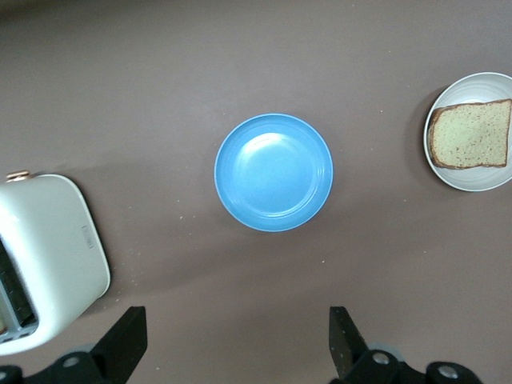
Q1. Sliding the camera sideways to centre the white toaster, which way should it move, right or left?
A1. left

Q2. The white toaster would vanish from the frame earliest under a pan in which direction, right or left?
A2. right

